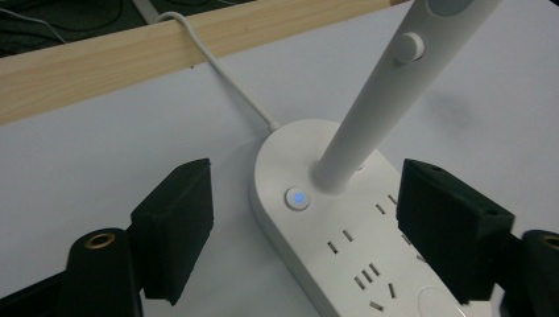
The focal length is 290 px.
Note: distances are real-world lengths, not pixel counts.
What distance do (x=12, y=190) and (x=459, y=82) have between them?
41.4 cm

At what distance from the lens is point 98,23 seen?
3.550 feet

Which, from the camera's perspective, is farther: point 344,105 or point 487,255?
point 344,105

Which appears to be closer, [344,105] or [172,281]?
[172,281]

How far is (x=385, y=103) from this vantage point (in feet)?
0.383

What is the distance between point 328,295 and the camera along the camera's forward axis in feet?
0.511

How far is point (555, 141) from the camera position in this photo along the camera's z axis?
11.87 inches

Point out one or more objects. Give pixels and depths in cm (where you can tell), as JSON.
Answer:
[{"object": "wooden strip", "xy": [164, 53], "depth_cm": 28.7}, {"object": "small knob", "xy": [408, 46], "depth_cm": 9.4}, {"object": "lit blue button", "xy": [298, 197], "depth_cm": 17.9}, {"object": "white cable", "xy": [218, 65]}, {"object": "stem", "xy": [376, 105], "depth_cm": 12.0}]

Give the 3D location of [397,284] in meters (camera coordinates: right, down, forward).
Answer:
(0.068, 0.073, 0.165)

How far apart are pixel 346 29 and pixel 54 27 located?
1.171m

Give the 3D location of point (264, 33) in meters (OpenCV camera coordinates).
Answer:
(-0.018, -0.146, 0.334)

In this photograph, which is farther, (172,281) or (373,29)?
(373,29)

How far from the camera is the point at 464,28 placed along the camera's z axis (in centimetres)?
8.6

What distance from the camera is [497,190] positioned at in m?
0.256

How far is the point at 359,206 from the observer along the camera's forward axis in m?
0.185

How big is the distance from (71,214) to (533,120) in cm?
43.9

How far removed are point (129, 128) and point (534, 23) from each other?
21.91 inches

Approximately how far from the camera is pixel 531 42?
39.1cm
